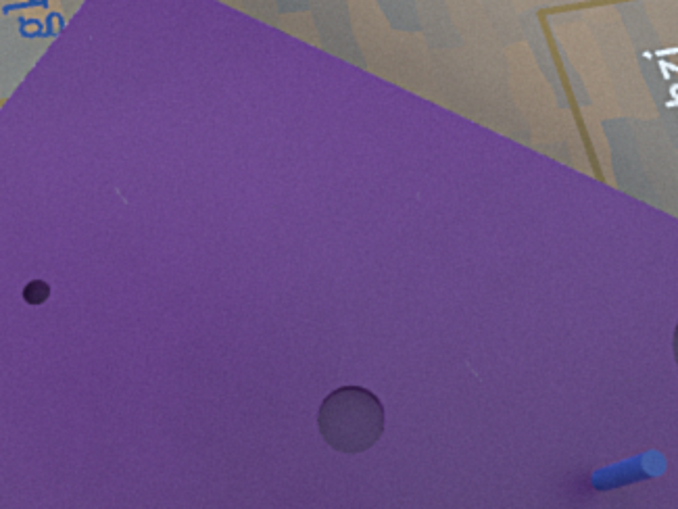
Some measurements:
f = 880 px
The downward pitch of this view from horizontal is 70 deg.
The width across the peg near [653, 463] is 4 millimetres.
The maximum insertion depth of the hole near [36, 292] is 5 millimetres.
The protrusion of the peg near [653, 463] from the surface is 29 millimetres.
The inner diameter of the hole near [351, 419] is 13 millimetres.
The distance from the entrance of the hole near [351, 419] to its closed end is 5 millimetres.
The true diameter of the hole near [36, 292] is 5 millimetres.
